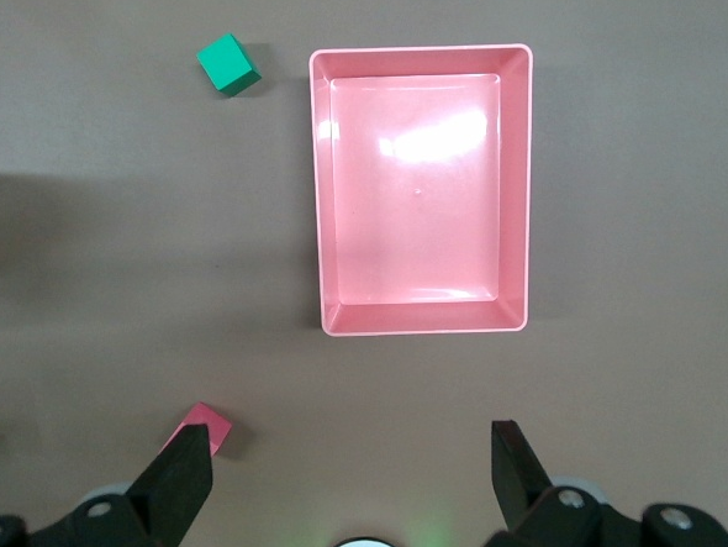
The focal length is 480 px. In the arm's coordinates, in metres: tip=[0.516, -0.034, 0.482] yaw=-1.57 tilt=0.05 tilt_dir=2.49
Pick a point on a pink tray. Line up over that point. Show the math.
Pink tray: at (423, 326)
Spot straight below the gripper: (381, 243)
Error right in the picture ≈ 0.052 m
Error up in the picture ≈ -0.092 m
Picture right, in the arm's axes = (cos(yaw), sin(yaw)) = (cos(-1.57), sin(-1.57)) = (0.001, -1.000)
Picture up, in the arm's axes = (-sin(yaw), cos(yaw)) = (1.000, 0.001)
Move = error right * picture right + error up * picture up = 0.052 * (0.001, -1.000) + (-0.092) * (1.000, 0.001) = (-0.092, -0.052) m
Goal = tip + move = (0.516, -0.034) + (-0.092, -0.052) = (0.424, -0.086) m
Length of the move = sqrt((-0.092)^2 + (-0.052)^2) = 0.106 m
Already lined up (within 0.02 m)? 0.106 >= 0.02, so no
